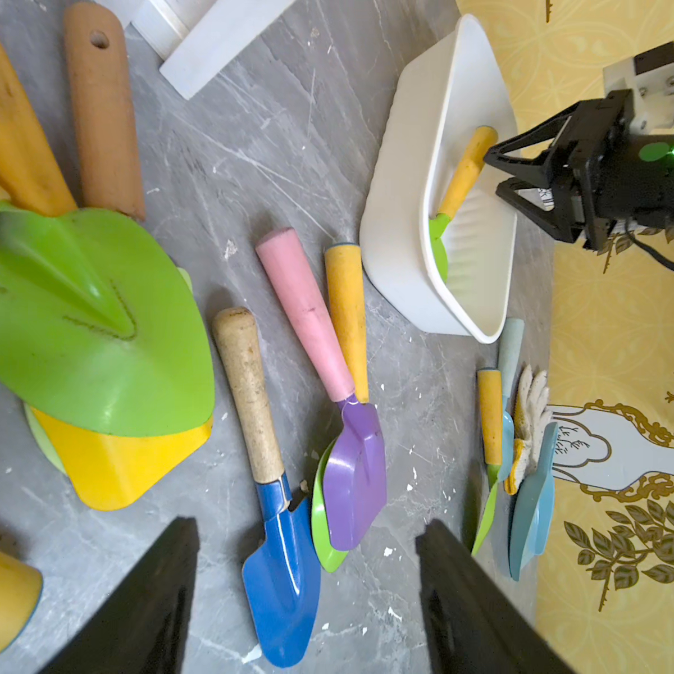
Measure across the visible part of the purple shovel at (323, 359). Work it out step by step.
Actual span ≈ 19.6 cm
Endpoints: (290, 228), (367, 530)
Span in the image = √((367 − 290)² + (530 − 228)²) = 312 px
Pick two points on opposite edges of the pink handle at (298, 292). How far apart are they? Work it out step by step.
Actual span ≈ 10.2 cm
Endpoints: (272, 232), (346, 399)
Span in the image = √((346 − 272)² + (399 − 232)²) = 183 px
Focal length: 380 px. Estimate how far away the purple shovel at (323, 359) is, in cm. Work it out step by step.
Depth = focal length × actual span ÷ span in the image = 380 × 19.6 ÷ 312 = 23.9 cm
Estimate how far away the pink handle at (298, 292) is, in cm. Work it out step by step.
Depth = focal length × actual span ÷ span in the image = 380 × 10.2 ÷ 183 = 21.2 cm
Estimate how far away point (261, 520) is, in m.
0.22
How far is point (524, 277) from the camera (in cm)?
61.3
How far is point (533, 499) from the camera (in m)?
0.52
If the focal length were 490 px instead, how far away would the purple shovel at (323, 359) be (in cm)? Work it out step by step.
Depth = focal length × actual span ÷ span in the image = 490 × 19.6 ÷ 312 = 30.8 cm
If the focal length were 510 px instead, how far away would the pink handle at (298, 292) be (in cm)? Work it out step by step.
Depth = focal length × actual span ÷ span in the image = 510 × 10.2 ÷ 183 = 28.4 cm
